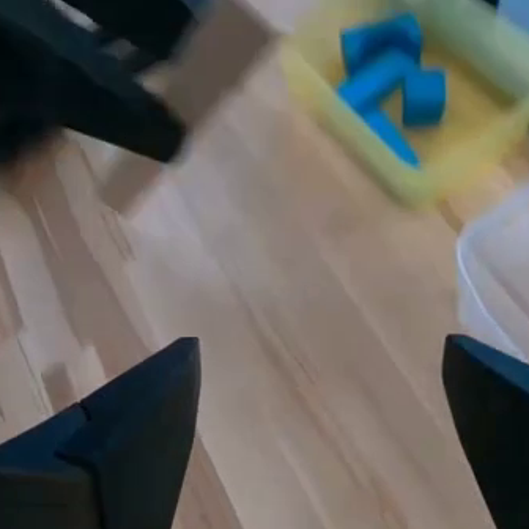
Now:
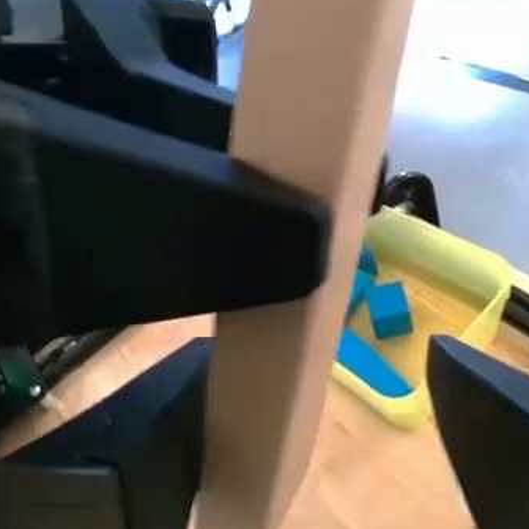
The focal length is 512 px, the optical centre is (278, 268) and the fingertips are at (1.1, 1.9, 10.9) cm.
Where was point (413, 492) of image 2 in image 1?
[407, 264]
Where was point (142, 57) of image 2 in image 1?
out of view
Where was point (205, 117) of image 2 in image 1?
out of view
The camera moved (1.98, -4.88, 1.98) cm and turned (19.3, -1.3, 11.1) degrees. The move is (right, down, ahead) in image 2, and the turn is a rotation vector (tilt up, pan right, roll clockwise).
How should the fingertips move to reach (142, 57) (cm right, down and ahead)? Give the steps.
Match in image 1: out of view, so can't triangulate
Estimated depth ≈ 9.9 cm
Right of the camera = (x - centre x) * depth / focal length = (142 - 278) * 9.9 / 512 = -2.6 cm
Down from the camera = (y - centre y) * depth / focal length = (57 - 268) * 9.9 / 512 = -4.1 cm
Offset = (right, down, depth) - fingertips = (-2.6, -4.1, 9.9) - (1.1, 1.9, 10.9) = (-3.7, -6.0, -1.0) cm
Between the fingers? no
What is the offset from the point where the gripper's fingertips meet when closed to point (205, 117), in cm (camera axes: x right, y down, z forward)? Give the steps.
Match in image 1: out of view, so can't triangulate
Estimated depth ≈ 9.8 cm
Right of the camera = (x - centre x) * depth / focal length = (205 - 278) * 9.8 / 512 = -1.4 cm
Down from the camera = (y - centre y) * depth / focal length = (117 - 268) * 9.8 / 512 = -2.9 cm
Offset = (right, down, depth) - fingertips = (-1.4, -2.9, 9.8) - (1.1, 1.9, 10.9) = (-2.5, -4.8, -1.1) cm
Between the fingers? no
